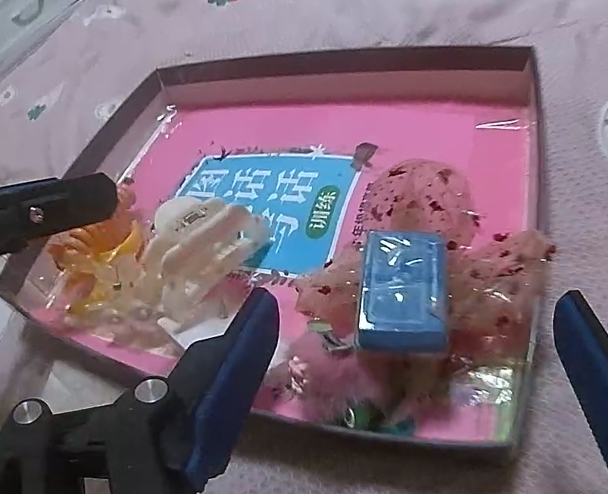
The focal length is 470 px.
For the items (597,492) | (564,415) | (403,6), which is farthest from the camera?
(403,6)

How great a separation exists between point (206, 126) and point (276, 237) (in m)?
0.143

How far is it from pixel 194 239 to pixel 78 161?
162 millimetres

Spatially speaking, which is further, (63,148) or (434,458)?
(63,148)

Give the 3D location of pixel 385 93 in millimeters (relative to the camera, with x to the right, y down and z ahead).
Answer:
(52, -102, 296)

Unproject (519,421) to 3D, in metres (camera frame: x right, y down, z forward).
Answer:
(0.064, 0.058, 0.128)

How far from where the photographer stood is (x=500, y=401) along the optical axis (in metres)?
0.162

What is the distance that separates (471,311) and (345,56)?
20.3 cm

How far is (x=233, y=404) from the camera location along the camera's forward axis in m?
0.095

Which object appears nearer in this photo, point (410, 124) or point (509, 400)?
point (509, 400)

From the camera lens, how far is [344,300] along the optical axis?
0.627ft

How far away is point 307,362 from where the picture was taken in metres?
0.164

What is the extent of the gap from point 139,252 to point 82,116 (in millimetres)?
230

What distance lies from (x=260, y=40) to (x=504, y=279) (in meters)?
0.338

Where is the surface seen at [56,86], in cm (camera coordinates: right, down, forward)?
(-32.5, -18.1, 50.5)

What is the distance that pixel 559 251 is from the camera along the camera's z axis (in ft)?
0.615

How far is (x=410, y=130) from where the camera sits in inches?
10.72

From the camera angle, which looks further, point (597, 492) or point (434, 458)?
point (434, 458)

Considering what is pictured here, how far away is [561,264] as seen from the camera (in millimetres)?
184

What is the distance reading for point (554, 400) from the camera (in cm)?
15.3

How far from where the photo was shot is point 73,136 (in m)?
0.404

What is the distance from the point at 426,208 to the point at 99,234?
0.645 ft

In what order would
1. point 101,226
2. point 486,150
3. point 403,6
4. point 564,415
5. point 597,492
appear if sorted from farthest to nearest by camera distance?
point 403,6 → point 101,226 → point 486,150 → point 564,415 → point 597,492
